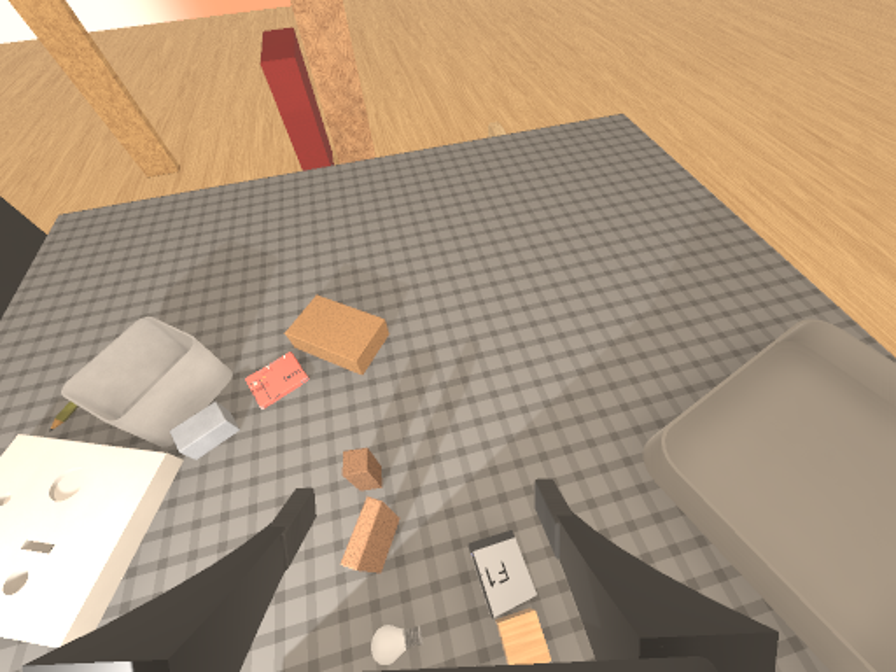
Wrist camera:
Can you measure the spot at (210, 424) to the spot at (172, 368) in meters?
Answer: 0.064 meters.
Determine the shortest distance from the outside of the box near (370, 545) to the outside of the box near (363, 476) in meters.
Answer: 0.024 meters.
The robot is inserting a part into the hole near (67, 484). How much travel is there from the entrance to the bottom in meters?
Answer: 0.005 meters.
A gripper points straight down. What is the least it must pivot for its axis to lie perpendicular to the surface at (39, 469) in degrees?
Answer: 0°.
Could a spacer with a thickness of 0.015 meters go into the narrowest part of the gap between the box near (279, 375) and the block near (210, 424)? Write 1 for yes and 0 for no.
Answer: 1
